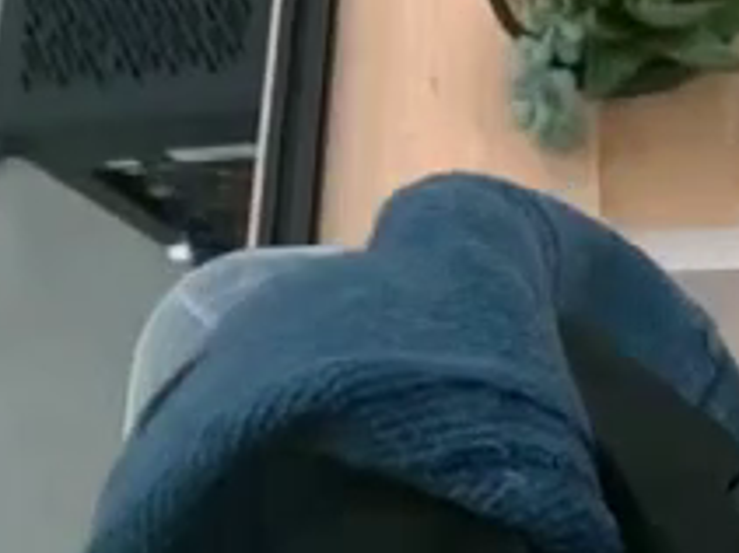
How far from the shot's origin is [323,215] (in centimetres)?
46.8

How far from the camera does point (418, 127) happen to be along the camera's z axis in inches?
18.42

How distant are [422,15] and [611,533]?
42.8 centimetres

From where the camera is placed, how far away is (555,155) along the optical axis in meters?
0.446

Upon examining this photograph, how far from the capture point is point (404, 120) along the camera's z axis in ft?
1.546

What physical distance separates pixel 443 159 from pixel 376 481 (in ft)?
1.287

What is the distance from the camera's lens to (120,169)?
0.934 metres

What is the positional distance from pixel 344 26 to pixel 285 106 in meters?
0.047

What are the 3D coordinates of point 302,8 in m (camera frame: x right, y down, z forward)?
(-0.029, -0.118, 0.491)

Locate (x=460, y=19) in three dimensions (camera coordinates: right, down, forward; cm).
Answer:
(3.9, -11.0, 47.5)

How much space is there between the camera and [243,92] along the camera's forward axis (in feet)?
2.636

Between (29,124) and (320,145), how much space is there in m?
0.452

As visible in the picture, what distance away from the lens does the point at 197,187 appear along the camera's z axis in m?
0.959

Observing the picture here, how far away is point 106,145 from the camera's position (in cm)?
88.2

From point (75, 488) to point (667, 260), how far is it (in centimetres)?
124.1

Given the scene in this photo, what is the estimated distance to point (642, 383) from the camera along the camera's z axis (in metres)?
0.089

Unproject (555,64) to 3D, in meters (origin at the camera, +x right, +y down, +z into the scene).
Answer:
(0.065, -0.075, 0.391)

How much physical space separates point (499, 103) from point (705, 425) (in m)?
0.390
